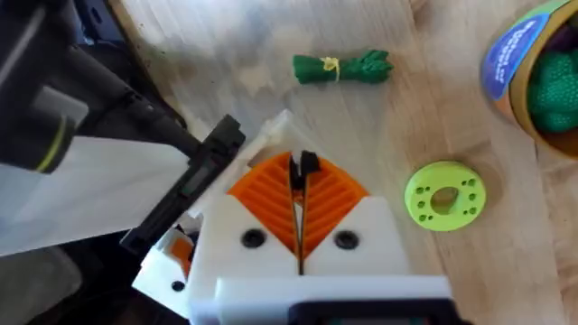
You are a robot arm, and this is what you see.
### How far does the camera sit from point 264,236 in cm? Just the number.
14.0

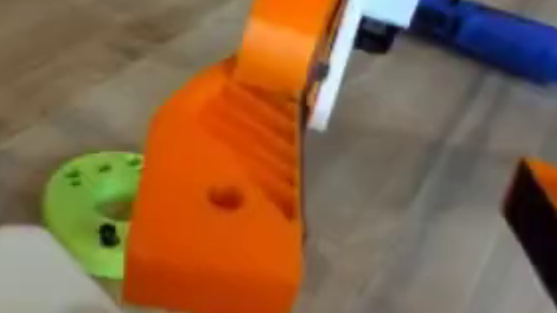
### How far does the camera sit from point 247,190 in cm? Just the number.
15.4

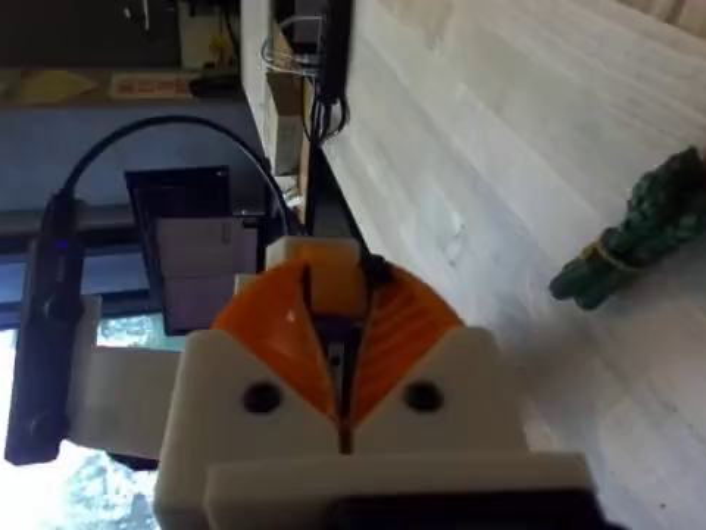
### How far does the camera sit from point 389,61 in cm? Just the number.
55.0

